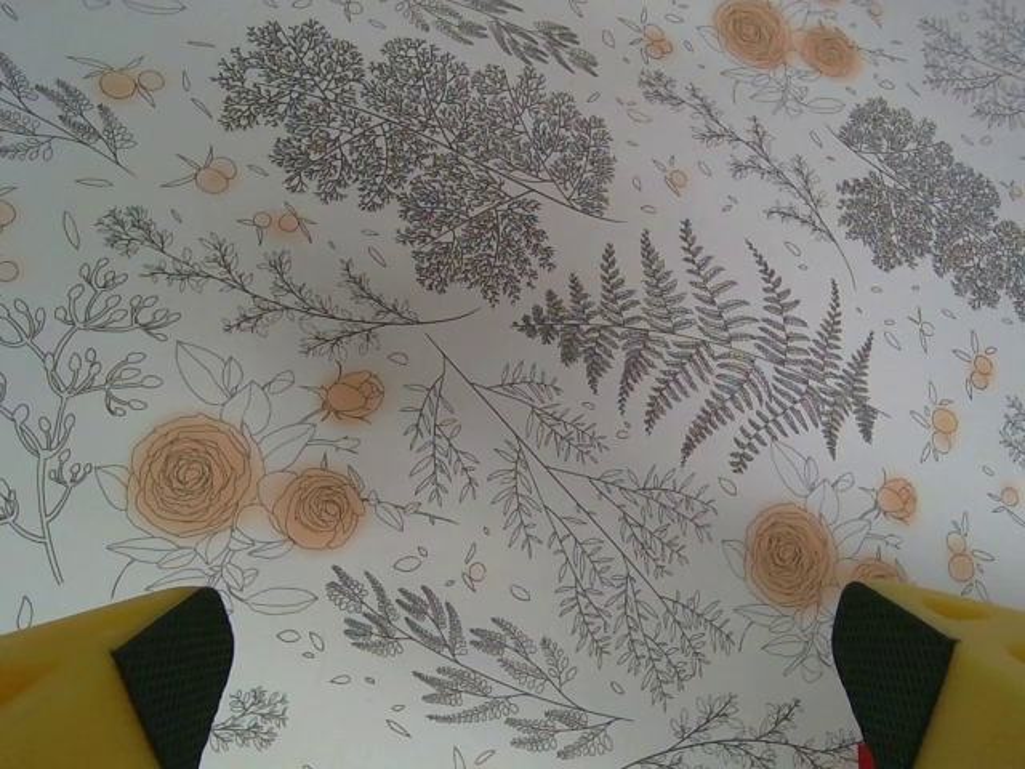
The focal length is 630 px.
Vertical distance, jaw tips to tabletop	12.3cm
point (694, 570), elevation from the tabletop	0.0cm
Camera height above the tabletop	22.0cm
